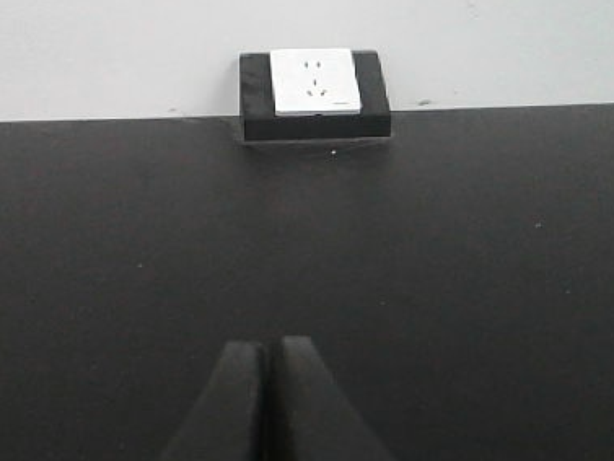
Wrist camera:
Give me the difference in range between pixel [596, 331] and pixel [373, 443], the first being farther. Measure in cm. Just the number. 39.5
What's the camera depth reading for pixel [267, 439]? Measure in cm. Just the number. 10.4
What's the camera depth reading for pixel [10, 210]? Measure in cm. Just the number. 63.0
